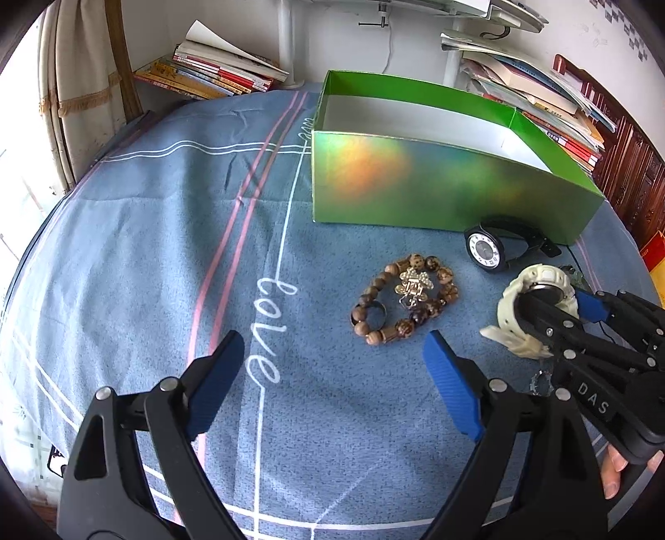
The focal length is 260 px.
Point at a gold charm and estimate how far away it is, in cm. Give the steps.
Pixel: (414, 282)
Edge pixels: (403, 271), (421, 301)
Size in pixels = sqrt((421 - 403)^2 + (301 - 271)^2) = 35 px
Real size: about 2.1 cm
Distance from the camera = focal length * real size / size in pixels = 260 * 2.1 / 35 = 15.6 cm
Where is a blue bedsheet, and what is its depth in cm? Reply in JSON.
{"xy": [190, 237], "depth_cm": 17.5}
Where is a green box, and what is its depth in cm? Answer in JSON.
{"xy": [405, 152], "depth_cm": 13.3}
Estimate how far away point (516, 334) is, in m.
0.12
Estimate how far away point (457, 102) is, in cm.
25.8
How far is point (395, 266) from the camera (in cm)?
15.7
